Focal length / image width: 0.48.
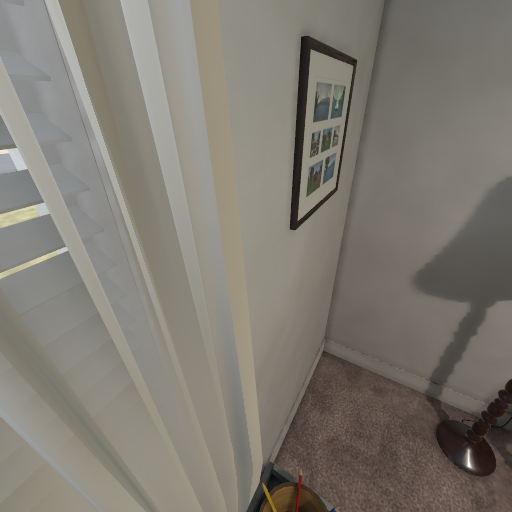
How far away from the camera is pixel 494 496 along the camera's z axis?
128.7 cm

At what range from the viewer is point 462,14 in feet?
3.017

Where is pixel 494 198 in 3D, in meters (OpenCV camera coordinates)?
(1.027, -0.248, 1.103)

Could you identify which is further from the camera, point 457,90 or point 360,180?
point 360,180

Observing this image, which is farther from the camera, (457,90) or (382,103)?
(382,103)

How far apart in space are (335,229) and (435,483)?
1422 millimetres

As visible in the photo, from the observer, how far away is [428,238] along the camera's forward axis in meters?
1.304

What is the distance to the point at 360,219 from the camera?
1.437 m

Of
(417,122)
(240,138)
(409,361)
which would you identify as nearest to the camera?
(240,138)

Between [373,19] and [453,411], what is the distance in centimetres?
215.5

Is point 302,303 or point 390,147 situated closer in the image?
point 302,303

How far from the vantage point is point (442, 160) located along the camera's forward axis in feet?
3.722

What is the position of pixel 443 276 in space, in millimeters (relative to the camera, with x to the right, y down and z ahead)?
(988, 108, 1349)

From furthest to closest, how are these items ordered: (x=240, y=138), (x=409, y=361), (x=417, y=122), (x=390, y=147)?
(x=409, y=361) → (x=390, y=147) → (x=417, y=122) → (x=240, y=138)

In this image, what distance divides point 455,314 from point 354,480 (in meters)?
1.038

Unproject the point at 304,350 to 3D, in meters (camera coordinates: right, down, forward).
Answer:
(0.270, 0.526, 1.426)

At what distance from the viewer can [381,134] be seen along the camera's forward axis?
3.958 ft

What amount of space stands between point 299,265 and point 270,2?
2.264 feet

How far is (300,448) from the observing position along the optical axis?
1.476 m

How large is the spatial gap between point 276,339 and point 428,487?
1279 mm

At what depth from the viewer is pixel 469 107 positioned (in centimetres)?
101.7

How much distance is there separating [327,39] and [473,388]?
1980mm

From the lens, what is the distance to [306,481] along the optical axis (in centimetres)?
134.8
